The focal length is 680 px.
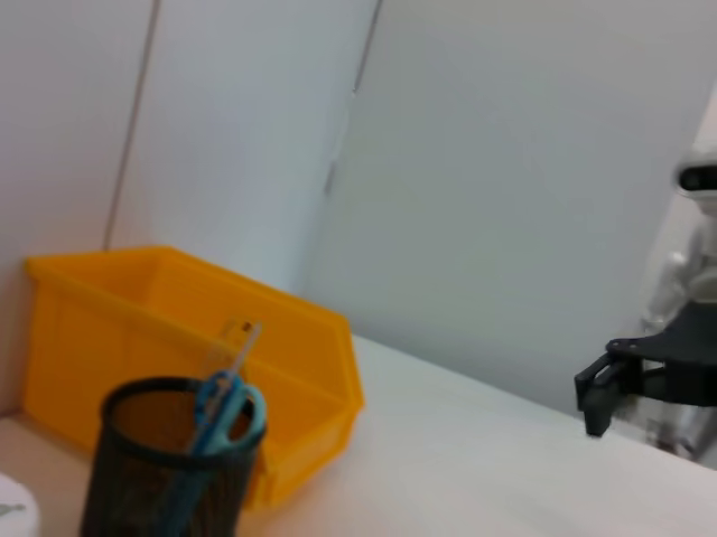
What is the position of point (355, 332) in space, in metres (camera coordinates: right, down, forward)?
(0.007, 0.080, 0.891)

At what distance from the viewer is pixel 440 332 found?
2.798 feet

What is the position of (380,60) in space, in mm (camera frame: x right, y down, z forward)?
(36, -254, 825)

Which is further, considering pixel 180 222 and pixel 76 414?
pixel 180 222

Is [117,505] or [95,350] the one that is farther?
[95,350]

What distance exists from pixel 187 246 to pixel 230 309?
115mm

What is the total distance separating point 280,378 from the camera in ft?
1.732

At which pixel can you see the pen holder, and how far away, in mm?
[169,471], 312 mm

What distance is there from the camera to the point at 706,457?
174.9cm

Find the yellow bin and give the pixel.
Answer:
(192, 324)

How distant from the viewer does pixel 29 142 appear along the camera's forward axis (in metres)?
0.432

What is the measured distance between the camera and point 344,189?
2.836 ft

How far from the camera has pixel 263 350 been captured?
1.757ft

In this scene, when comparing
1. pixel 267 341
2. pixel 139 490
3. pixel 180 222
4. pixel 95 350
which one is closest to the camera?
pixel 139 490

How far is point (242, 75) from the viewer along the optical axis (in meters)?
0.613

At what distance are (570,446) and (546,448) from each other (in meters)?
0.035

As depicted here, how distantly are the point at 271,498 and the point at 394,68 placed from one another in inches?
22.21

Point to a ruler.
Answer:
(241, 341)

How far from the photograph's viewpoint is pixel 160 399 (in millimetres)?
376

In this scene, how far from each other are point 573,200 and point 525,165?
0.067 metres
